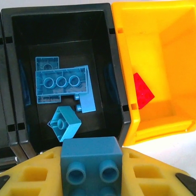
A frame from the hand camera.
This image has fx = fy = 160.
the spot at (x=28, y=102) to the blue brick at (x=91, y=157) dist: 13.6 centimeters
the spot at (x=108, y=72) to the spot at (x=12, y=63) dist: 10.8 centimeters
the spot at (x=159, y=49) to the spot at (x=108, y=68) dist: 13.1 centimeters
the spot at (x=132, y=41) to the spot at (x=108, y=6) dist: 9.7 centimeters
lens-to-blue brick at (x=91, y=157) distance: 7.2 centimeters
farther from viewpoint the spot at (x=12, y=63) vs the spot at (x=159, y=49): The spot at (x=159, y=49)
